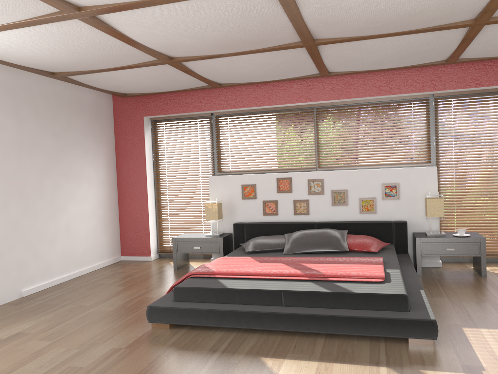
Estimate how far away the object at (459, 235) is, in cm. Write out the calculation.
Opposite edges: (452, 234), (470, 235)
True size ≈ 19.9 cm
Size in pixels = sqrt((470 - 452)^2 + (235 - 234)^2) = 18 px
Focal length ≈ 430 px
Depth = focal length * true size / size in pixels = 430 * 19.9 / 18 = 475.4 cm
